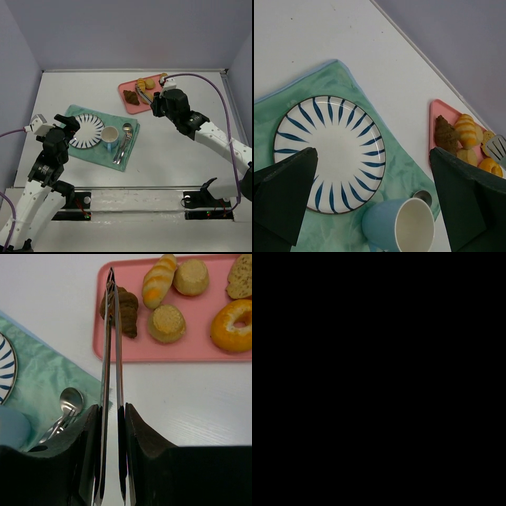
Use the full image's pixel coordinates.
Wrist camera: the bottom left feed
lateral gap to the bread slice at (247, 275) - Right: 23.1 cm
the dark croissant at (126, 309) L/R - Right
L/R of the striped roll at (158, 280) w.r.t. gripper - Right
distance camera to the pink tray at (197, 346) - 36.5 cm
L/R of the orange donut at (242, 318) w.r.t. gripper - Right
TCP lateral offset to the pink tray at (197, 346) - Right: 14.4 cm
